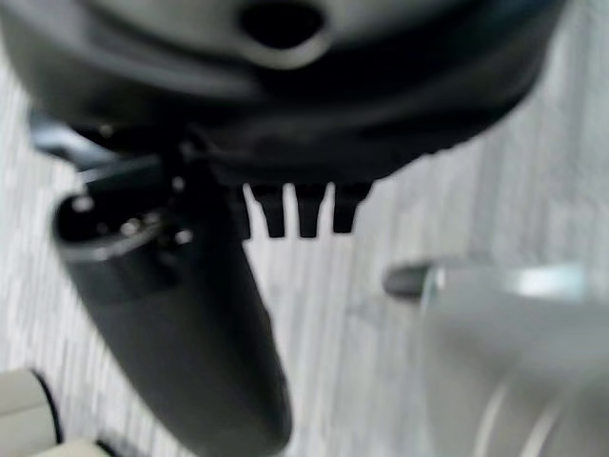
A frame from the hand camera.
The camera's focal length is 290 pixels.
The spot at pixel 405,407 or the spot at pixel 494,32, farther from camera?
The spot at pixel 405,407.

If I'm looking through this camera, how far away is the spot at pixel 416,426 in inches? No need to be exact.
Approx. 21 inches.

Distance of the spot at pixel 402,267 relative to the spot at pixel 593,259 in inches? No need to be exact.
Approx. 11 inches.

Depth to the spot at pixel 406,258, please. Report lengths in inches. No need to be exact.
Approx. 22 inches.

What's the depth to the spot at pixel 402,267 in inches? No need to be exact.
Approx. 22 inches.

